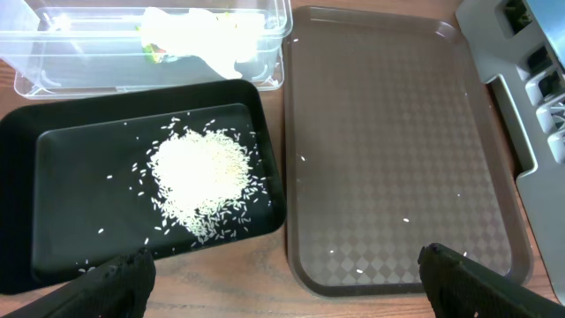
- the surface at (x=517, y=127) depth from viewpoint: 0.395 m
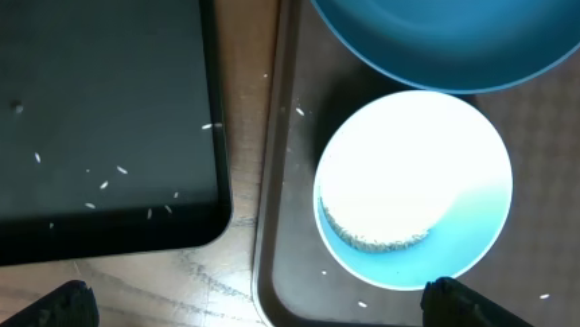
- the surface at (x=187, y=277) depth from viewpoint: 0.306 m
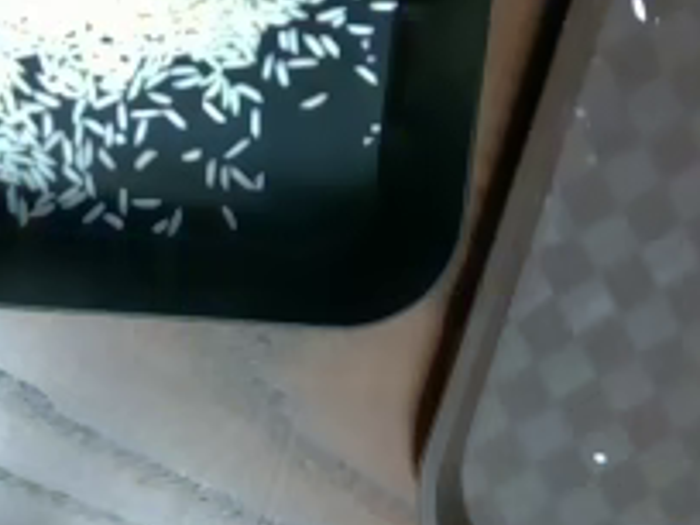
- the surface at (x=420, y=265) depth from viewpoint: 0.252 m
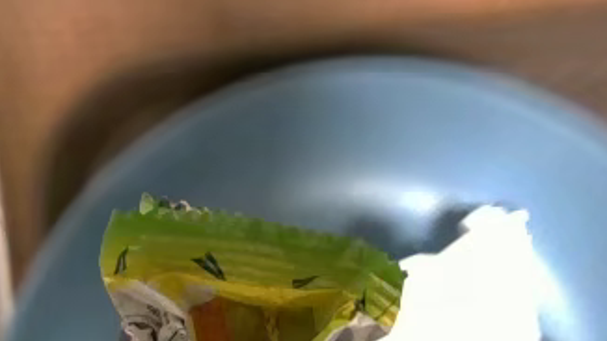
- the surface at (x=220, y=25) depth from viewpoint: 0.227 m
